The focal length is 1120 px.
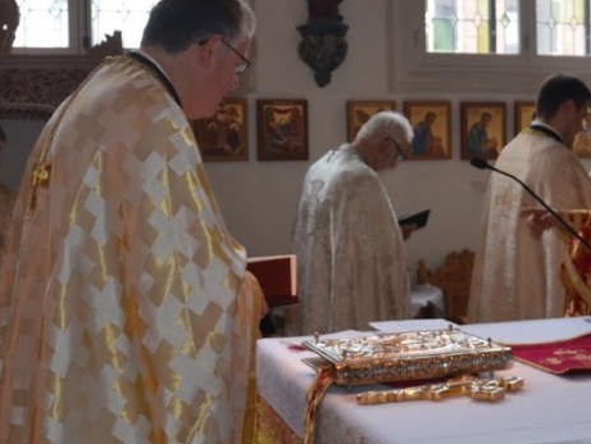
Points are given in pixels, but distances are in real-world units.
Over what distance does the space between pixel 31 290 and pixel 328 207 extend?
3.14m

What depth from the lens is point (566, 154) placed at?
5.46 m

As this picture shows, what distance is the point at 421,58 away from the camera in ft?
23.7

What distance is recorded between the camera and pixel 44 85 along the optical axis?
5.74m

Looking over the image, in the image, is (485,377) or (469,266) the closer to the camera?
(485,377)

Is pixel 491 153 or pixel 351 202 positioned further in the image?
pixel 491 153

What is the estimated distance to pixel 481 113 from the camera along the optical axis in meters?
7.31

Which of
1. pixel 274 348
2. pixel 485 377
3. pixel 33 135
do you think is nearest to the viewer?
pixel 485 377

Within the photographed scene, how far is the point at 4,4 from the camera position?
5999 millimetres

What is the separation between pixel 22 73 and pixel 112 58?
3.12 meters

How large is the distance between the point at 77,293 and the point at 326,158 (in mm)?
3407

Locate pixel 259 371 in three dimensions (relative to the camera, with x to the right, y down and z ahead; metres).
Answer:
(-0.09, 0.39, 2.97)

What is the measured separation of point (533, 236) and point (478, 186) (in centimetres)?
178

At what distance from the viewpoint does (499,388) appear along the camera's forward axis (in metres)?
2.34

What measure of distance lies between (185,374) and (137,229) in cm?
34

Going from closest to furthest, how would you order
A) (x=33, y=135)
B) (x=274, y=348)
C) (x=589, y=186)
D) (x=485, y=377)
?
(x=485, y=377) < (x=274, y=348) < (x=589, y=186) < (x=33, y=135)

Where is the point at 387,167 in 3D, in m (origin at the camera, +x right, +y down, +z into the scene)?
(0.48, -0.28, 5.77)

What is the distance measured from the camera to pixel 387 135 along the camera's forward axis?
5.71 meters

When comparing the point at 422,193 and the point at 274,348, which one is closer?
the point at 274,348

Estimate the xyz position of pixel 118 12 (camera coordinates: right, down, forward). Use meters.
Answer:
(-1.05, -1.26, 6.96)

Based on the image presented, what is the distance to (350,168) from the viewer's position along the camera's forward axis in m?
5.64

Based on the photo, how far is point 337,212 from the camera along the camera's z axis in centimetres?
563

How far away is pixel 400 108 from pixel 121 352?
4.86 metres
